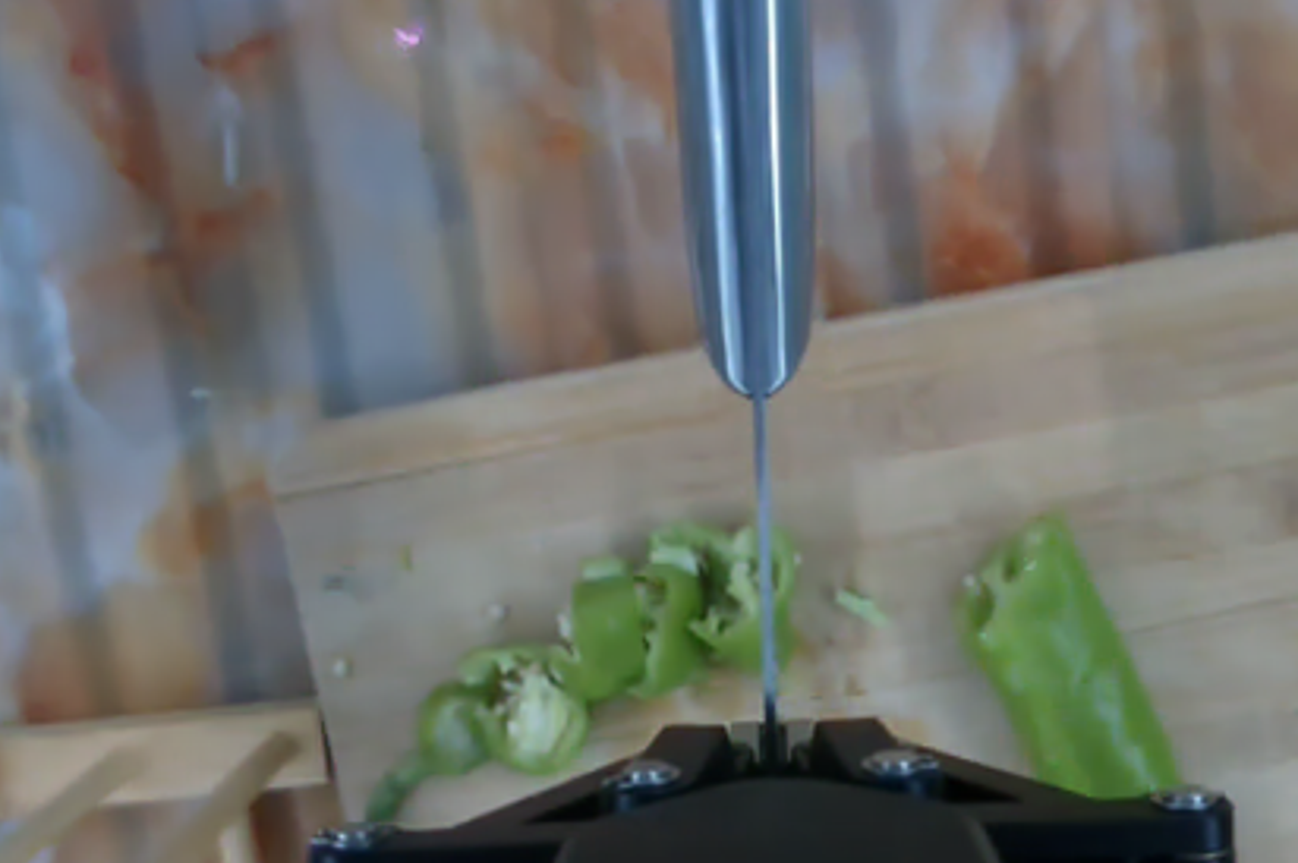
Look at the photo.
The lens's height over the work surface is 15 inches.
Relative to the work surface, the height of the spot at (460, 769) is 1 inch.
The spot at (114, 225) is 0 inches above the work surface.
